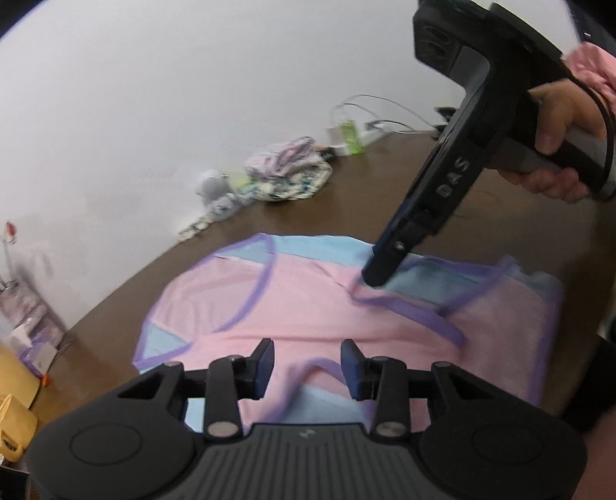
How far does the spot at (464, 414) lie from the point of view of this shot (cm)? Format: JSON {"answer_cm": 6.2}
What distance is the spot at (154, 127) from the camera at (cm)? Format: JSON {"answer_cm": 61.0}
Say the depth of the spot at (131, 457). (Unit: cm) Format: JSON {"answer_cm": 4.4}
Seen from the camera, which is farther off, the spot at (298, 369) or the spot at (339, 126)? Format: JSON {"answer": "spot at (339, 126)"}
Estimate the distance between the camera and the spot at (318, 160). (Unit: cm) Format: JSON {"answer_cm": 59.0}
For this image, determine the depth of the spot at (403, 187). (Unit: cm) Format: JSON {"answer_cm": 43.8}
Distance between the spot at (464, 414) and the spot at (403, 187) please
(Unit: cm) Format: JSON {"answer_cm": 43.6}
